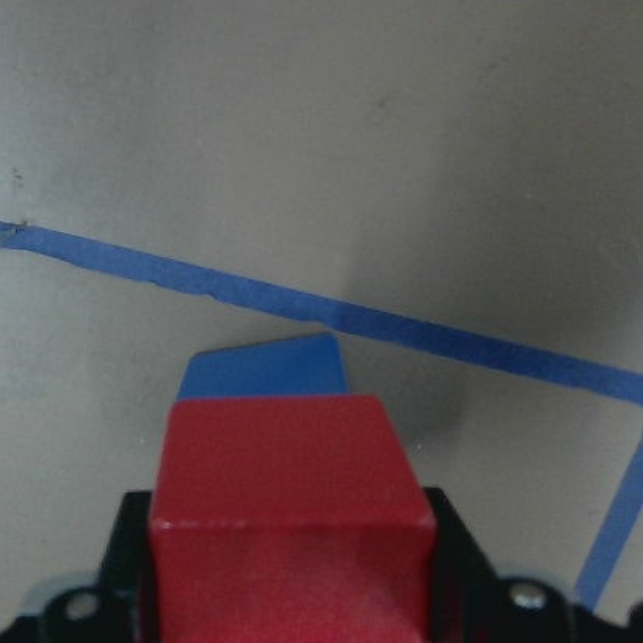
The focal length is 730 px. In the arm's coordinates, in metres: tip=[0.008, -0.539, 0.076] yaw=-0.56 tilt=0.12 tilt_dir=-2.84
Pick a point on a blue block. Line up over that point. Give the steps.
Blue block: at (303, 364)
Where the gripper would land: (281, 529)
Offset right in the picture ~ 0.007 m
Offset up in the picture ~ 0.017 m
Picture right, in the arm's axes = (cos(yaw), sin(yaw)) = (cos(-0.56), sin(-0.56)) = (0.847, -0.531)
Picture up, in the arm's axes = (-sin(yaw), cos(yaw)) = (0.531, 0.847)
Move = offset right * picture right + offset up * picture up = 0.007 * (0.847, -0.531) + 0.017 * (0.531, 0.847) = (0.015, 0.011) m
New position = tip + move = (0.008, -0.539) + (0.015, 0.011) = (0.023, -0.528) m
Length of the move = sqrt(0.015**2 + 0.011**2) = 0.019 m
Lined up already (within 0.02 m)? 0.019 < 0.02, so yes
